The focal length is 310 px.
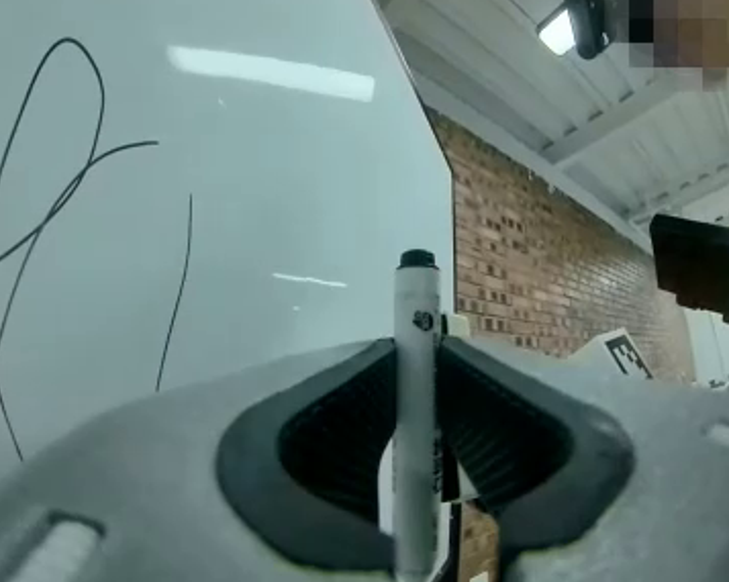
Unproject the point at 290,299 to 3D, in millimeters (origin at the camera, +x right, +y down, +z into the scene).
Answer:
(-55, 7, 239)

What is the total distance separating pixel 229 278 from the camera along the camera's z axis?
190 millimetres

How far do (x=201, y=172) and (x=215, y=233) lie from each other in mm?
37

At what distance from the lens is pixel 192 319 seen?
0.169m

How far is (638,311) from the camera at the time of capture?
257.7 cm

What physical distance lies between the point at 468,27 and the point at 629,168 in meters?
2.322

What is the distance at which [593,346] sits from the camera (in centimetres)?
21.4

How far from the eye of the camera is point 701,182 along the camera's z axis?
2156 mm

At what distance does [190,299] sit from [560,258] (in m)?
2.465

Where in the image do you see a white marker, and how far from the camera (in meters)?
(415, 413), 0.114 meters

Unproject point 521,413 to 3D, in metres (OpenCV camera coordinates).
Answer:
(0.037, 0.032, 0.072)

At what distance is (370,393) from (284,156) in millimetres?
198

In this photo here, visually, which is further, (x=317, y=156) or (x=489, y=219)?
(x=489, y=219)

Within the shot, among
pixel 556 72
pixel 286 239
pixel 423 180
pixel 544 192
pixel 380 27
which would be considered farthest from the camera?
pixel 544 192

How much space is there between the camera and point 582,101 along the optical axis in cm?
173.7

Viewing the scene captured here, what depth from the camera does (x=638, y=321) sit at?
8.305 ft

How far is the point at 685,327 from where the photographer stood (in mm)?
3065

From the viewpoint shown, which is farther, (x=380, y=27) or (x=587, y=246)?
(x=587, y=246)
